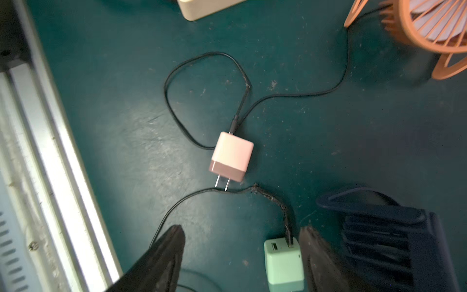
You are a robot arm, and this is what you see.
- Measured horizontally, which side edge of the photo is a shorter distance from the orange desk fan: right or left?
- right
- If you walked around to the far side and faced the camera, would the orange desk fan be on your left or right relative to the mint green plug adapter @ (282, 258)?
- left
- To drag a selection box from the center of the mint green plug adapter @ (282, 258) to the center of the pink plug adapter @ (234, 149) in top-origin pixel coordinates, would the y displacement be positive or negative?
- negative
